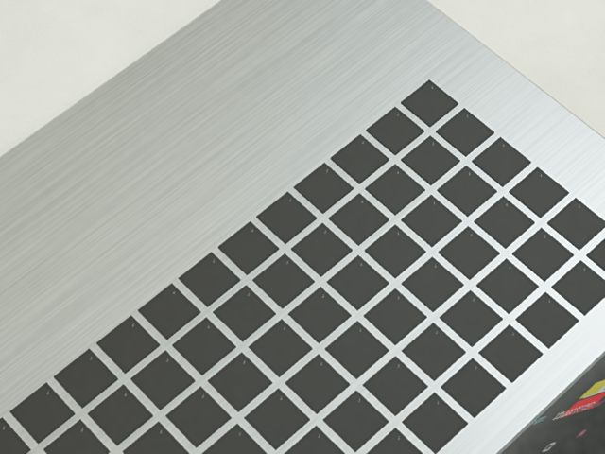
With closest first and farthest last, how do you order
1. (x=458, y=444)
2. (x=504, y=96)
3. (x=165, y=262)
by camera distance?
(x=458, y=444), (x=165, y=262), (x=504, y=96)

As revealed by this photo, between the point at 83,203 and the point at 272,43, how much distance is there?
103 millimetres

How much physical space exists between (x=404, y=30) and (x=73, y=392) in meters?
0.199

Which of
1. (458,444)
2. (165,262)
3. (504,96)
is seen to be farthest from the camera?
(504,96)

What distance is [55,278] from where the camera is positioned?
1.644 feet

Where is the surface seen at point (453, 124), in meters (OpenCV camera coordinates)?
(0.058, -0.040, 0.533)

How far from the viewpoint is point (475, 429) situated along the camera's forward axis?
0.468 m

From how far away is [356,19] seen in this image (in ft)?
1.842

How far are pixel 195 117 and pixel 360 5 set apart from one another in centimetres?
8.6

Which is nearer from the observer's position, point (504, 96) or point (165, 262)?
point (165, 262)

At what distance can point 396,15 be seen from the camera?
1.845 ft

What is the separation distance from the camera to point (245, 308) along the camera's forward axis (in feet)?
1.615

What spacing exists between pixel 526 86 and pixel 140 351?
0.607 ft

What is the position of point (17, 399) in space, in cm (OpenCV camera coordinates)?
(-9.8, 6.0, 47.6)

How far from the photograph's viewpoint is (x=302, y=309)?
49.2 centimetres

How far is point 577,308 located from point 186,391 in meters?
0.141

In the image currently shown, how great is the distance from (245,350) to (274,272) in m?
0.032

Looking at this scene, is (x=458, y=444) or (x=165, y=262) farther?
(x=165, y=262)

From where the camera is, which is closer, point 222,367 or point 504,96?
point 222,367

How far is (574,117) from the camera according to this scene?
1.754 ft

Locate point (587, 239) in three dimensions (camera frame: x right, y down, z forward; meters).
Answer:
(0.104, 0.005, 0.505)

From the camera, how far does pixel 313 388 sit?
18.73 inches

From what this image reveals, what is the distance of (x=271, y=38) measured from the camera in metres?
0.557
